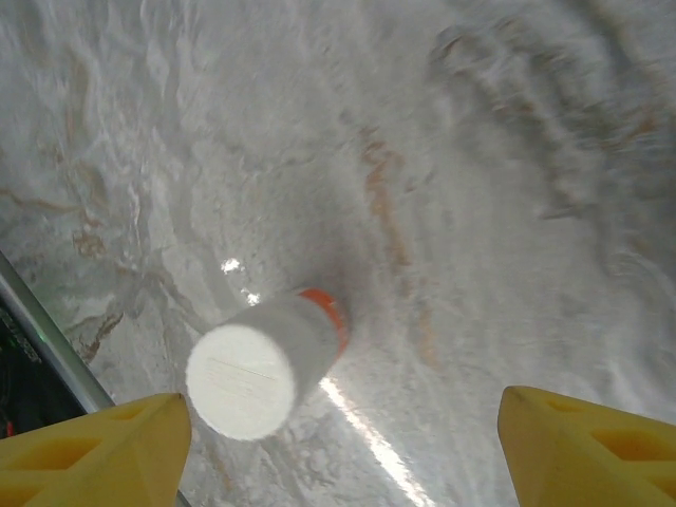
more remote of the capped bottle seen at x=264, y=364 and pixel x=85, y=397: Pixel x=85, y=397.
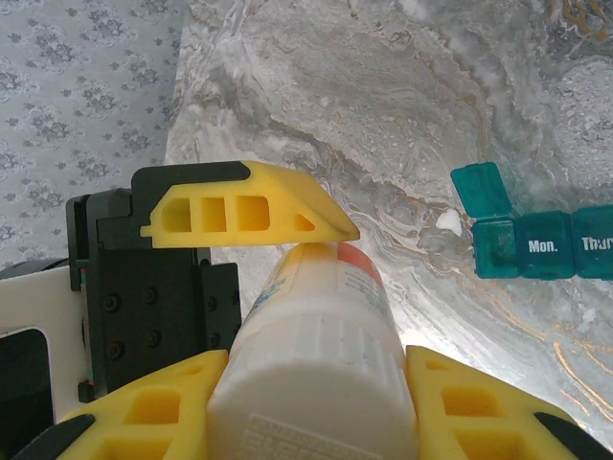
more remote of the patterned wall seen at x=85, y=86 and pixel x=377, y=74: The patterned wall seen at x=85, y=86.
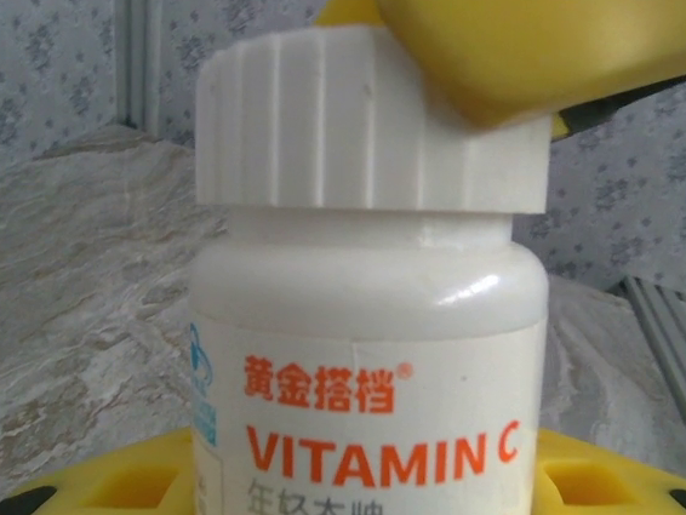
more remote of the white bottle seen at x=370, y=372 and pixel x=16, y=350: Pixel x=16, y=350.
